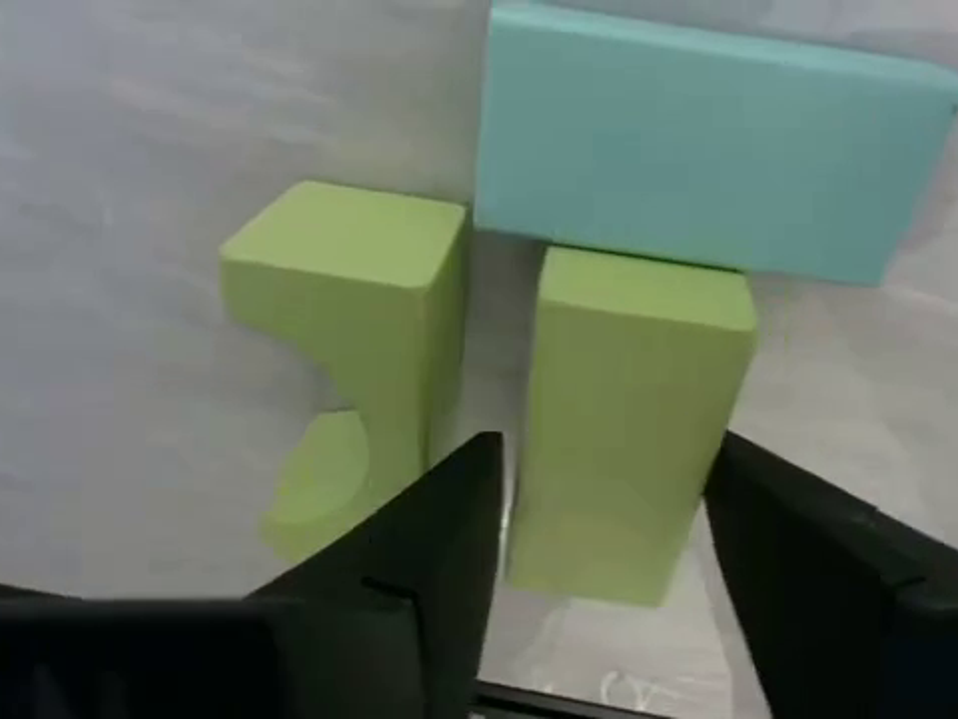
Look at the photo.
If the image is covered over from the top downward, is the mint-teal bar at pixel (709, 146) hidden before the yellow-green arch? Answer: yes
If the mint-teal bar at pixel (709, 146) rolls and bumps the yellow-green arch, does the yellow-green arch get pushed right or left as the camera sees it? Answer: left
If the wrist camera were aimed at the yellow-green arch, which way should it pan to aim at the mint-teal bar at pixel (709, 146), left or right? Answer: right
